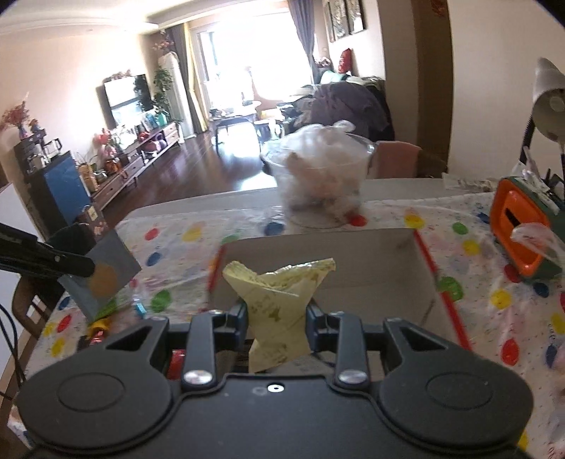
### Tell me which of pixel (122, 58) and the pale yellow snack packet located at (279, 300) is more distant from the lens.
pixel (122, 58)

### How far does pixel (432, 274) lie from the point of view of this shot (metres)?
0.273 m

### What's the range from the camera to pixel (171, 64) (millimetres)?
3537 mm

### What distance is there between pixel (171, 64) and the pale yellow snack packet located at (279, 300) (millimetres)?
4955 mm

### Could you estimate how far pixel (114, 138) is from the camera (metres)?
2.777 m

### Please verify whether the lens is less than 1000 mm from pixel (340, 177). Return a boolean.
true

